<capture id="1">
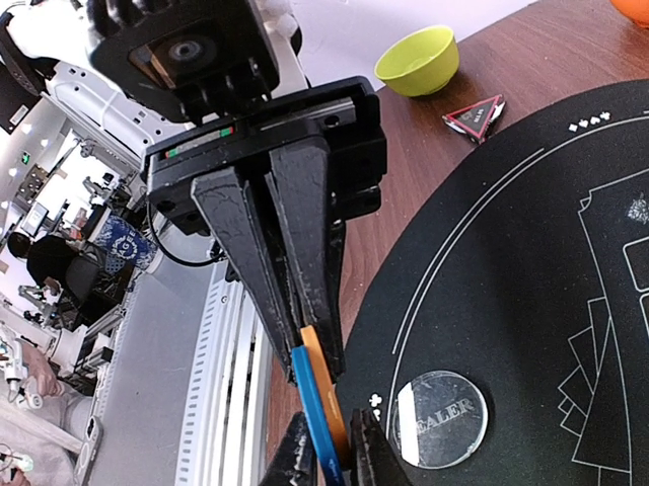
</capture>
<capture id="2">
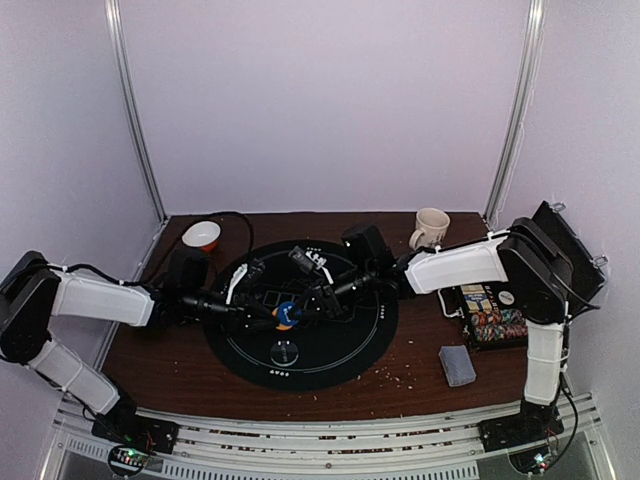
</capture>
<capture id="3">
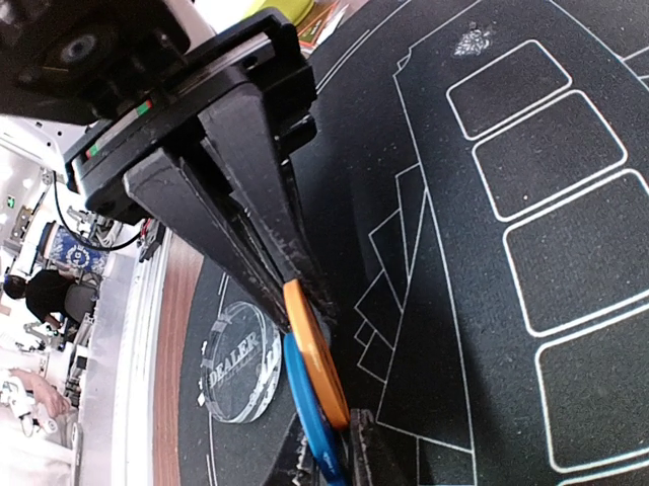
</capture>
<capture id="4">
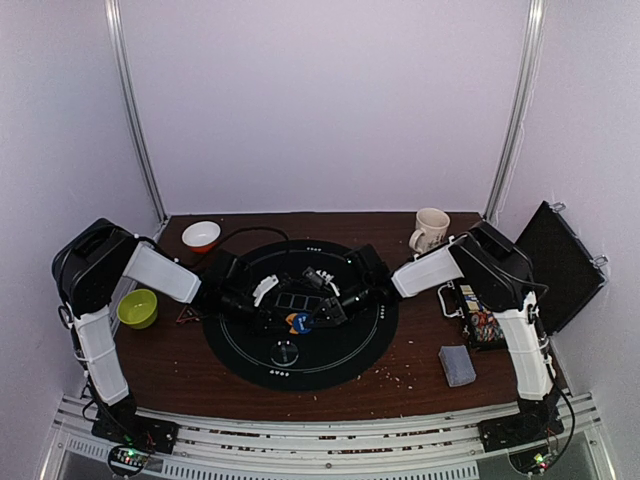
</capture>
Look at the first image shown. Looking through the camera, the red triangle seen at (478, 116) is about 0.30 meters away.
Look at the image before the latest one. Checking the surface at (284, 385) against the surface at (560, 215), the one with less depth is the surface at (560, 215).
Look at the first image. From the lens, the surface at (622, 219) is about 0.17 meters away.
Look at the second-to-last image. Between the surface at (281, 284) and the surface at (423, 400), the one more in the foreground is the surface at (423, 400).
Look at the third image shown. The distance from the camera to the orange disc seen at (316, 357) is 0.08 meters.
